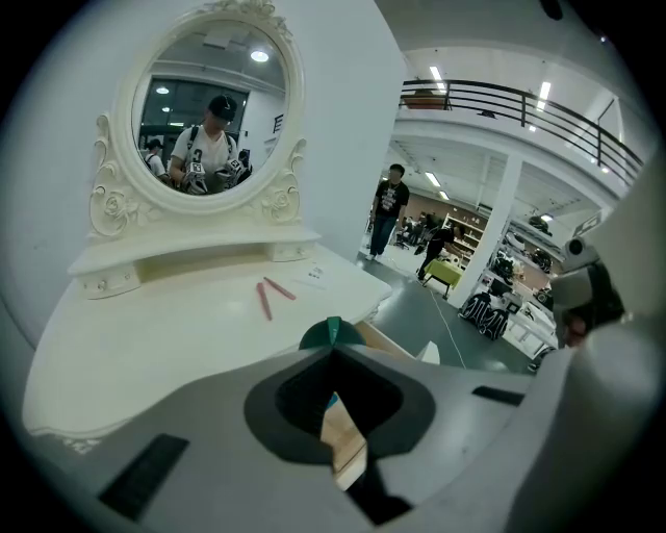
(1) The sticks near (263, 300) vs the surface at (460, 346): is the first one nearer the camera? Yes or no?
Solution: Yes
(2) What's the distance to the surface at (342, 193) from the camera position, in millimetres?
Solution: 739 millimetres
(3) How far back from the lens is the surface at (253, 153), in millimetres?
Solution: 407 millimetres
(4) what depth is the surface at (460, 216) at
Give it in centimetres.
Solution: 412.3 centimetres
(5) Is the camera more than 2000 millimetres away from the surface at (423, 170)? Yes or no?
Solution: Yes
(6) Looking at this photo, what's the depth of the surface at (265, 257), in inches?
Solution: 20.5 inches
